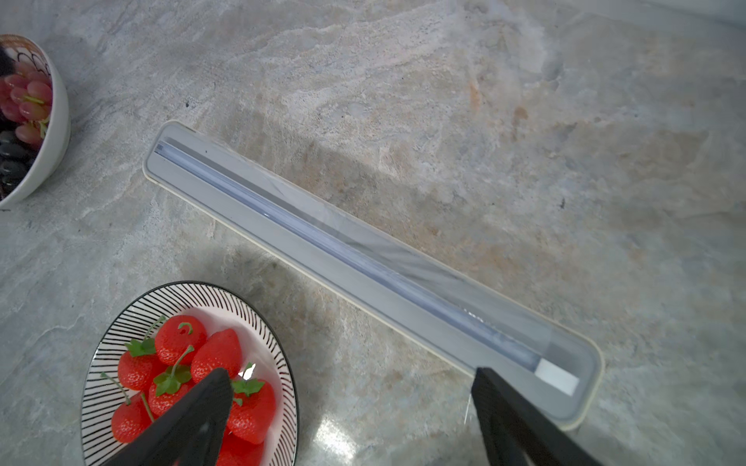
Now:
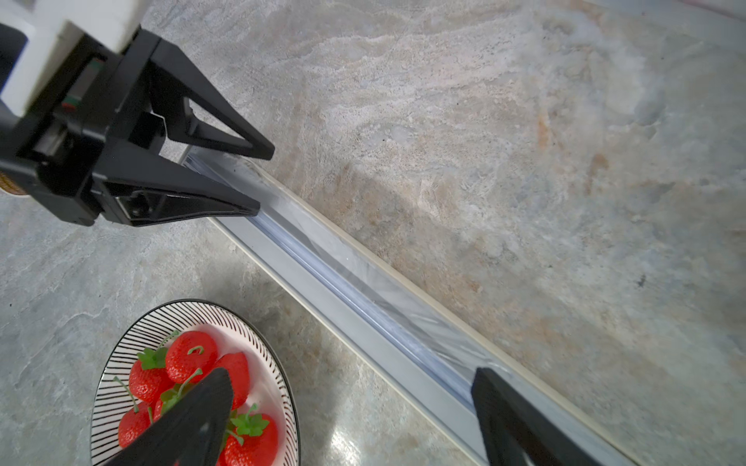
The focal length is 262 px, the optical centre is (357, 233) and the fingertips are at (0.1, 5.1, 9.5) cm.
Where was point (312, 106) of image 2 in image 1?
[273, 94]
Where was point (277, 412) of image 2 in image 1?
[272, 376]
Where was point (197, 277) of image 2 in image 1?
[177, 268]
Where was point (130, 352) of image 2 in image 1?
[115, 347]
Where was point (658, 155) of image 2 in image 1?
[562, 103]
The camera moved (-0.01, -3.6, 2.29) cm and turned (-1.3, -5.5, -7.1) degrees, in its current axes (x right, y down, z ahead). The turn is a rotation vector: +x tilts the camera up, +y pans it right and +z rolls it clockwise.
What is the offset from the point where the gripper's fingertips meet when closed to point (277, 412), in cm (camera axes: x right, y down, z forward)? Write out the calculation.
Same point in image 1: (272, 376)
Lens distortion: small
With the camera's turn undone = (272, 376) rotated by (1.3, 5.5, 7.1) degrees = (284, 355)
Parallax in y = 355 - 412 = -57 px
Pixels from centre = 355 - 233 = 122 px
Depth = (focal length × move down - pixels from centre × move ahead) / parallax = (262 × (-3.6) - 122 × 2.29) / (-57) = (-943.2 - 279.38) / (-57) = -1222.58 / (-57) = 21.4 cm
Right of the camera ≈ -6.5 cm
Down from the camera ≈ 13.7 cm
Offset = (right, down, depth) - fingertips = (-6.5, 13.7, 21.4) - (0.1, 5.1, 9.5) = (-6.6, 8.6, 11.9) cm
Between the fingers? no
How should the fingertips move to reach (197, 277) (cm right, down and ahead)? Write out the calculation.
Same point in image 1: (177, 268)
Lens distortion: small
With the camera's turn undone = (177, 268) rotated by (1.3, 5.5, 7.1) degrees = (210, 240)
Parallax in y = 240 - 277 = -37 px
Pixels from centre = 240 - 233 = 7 px
Depth = (focal length × move down - pixels from centre × move ahead) / parallax = (262 × (-3.6) - 7 × 2.29) / (-37) = (-943.2 - 16.03) / (-37) = -959.23 / (-37) = 25.9 cm
Right of the camera ≈ -15.7 cm
Down from the camera ≈ 4.1 cm
Offset = (right, down, depth) - fingertips = (-15.7, 4.1, 25.9) - (0.1, 5.1, 9.5) = (-15.8, -1.0, 16.4) cm
Between the fingers? no
